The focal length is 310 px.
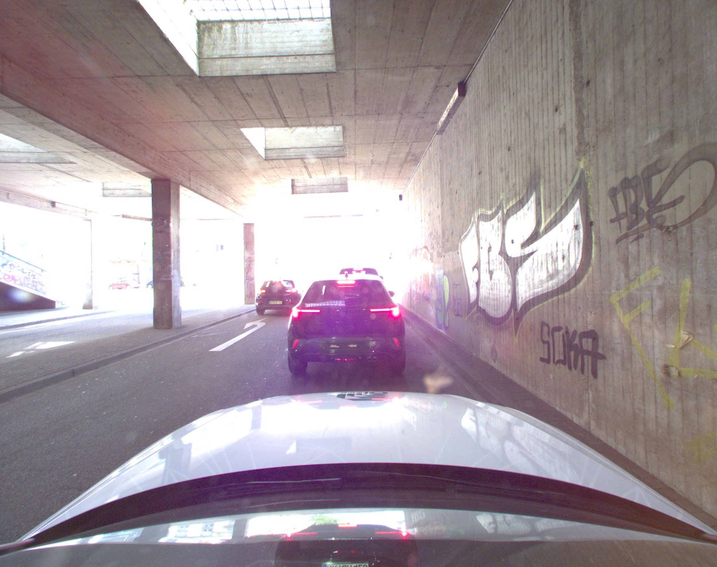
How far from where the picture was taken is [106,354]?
5.80 m

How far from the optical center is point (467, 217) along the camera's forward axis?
5712mm

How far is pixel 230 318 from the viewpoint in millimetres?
11038

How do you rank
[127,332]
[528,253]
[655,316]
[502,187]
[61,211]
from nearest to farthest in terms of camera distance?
[655,316]
[528,253]
[502,187]
[127,332]
[61,211]

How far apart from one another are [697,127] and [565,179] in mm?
1168

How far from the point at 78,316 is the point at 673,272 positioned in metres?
18.5

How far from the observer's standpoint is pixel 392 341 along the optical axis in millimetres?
4515

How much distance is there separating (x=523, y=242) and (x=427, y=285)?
5.44 m

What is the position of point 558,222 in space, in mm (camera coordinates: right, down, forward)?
(2008, -607, 3113)

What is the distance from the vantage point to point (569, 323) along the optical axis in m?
3.03

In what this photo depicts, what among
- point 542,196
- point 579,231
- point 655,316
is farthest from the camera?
point 542,196

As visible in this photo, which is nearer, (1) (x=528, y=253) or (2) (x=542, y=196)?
(2) (x=542, y=196)

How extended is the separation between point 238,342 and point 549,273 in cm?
632

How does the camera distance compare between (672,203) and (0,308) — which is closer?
(672,203)

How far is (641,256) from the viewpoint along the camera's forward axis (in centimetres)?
226

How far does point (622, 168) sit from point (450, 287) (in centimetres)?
463

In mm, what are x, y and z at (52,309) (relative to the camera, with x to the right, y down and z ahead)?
(-14948, 1261, 15373)

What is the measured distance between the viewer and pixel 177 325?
8824 mm

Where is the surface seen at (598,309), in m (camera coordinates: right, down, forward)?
(2.04, 0.21, 2.67)

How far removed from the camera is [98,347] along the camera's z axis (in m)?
6.36

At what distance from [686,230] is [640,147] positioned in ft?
2.28

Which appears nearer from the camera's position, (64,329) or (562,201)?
(562,201)

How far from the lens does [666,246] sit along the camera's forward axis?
2067mm
